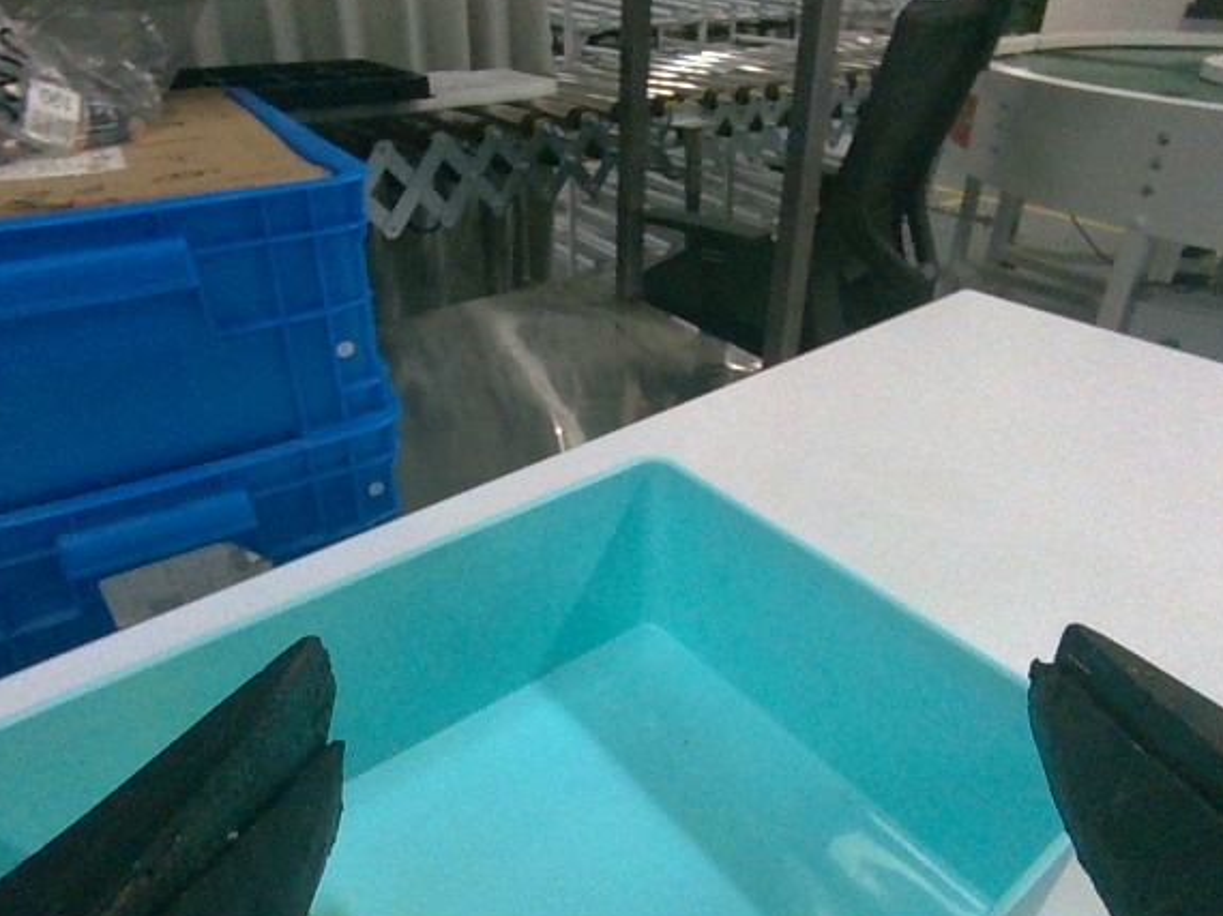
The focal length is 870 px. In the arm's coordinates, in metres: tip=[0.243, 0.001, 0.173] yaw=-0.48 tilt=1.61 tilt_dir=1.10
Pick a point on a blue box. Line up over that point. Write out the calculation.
Blue box: at (629, 719)
Spot straight below the gripper: below the image
Error right in the image ~ -0.003 m
Error up in the image ~ 0.223 m
Image right, in the arm's axes = (cos(yaw), sin(yaw)) = (cos(-0.48), sin(-0.48)) = (0.887, -0.462)
Image up, in the arm's axes = (-sin(yaw), cos(yaw)) = (0.462, 0.887)
Move = error right * image right + error up * image up = -0.003 * (0.887, -0.462) + 0.223 * (0.462, 0.887) = (0.100, 0.199) m
Goal = tip + move = (0.243, 0.001) + (0.100, 0.199) = (0.343, 0.200) m
Length of the move = sqrt(0.100**2 + 0.199**2) = 0.223 m
Already lined up (within 0.02 m)? 0.223 >= 0.02, so no
